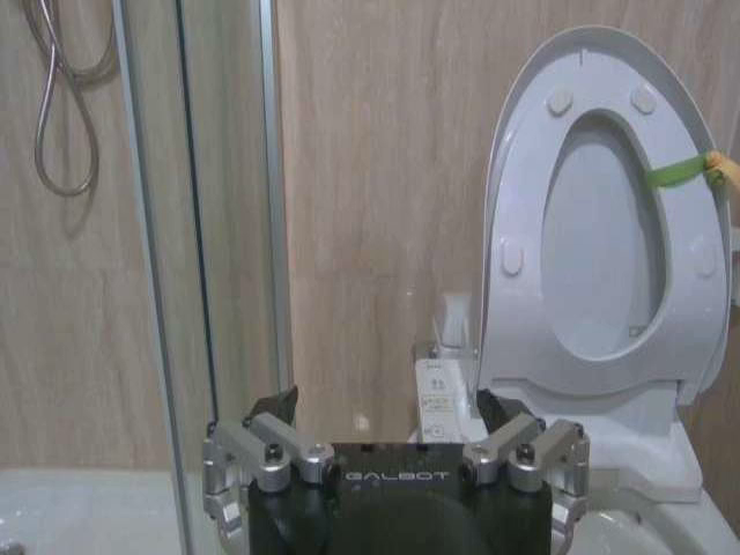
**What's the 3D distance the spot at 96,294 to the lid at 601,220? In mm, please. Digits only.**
1211

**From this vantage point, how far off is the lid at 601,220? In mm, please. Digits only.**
641

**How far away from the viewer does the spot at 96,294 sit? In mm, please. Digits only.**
1016

